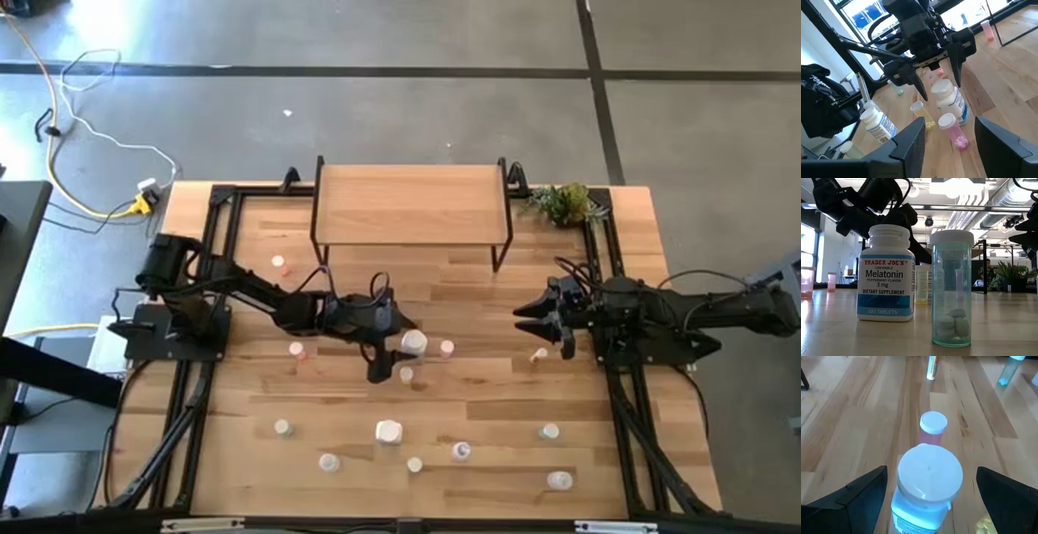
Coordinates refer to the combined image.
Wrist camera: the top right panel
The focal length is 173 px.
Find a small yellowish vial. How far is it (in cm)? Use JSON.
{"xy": [919, 110], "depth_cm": 33.7}
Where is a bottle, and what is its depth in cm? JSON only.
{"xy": [948, 101], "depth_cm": 28.8}
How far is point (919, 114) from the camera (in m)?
0.344
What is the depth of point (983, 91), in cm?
37.4
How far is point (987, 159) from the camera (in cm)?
8.7
